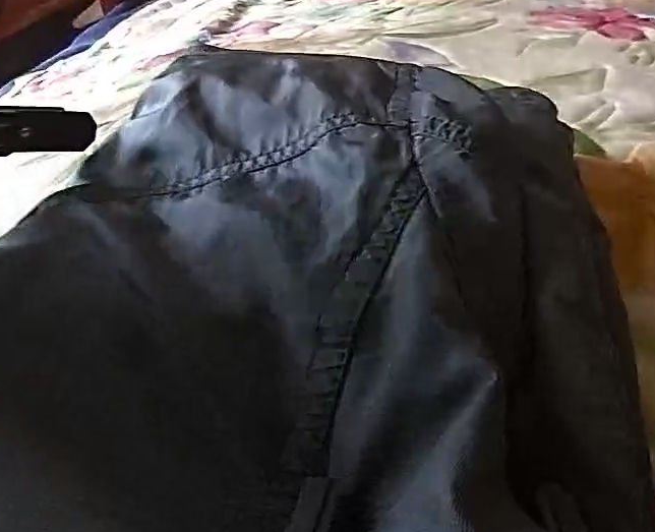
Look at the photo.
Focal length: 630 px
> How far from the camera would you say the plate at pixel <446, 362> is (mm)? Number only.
Not in the image.
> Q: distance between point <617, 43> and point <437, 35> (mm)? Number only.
179
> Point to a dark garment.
<281, 299>
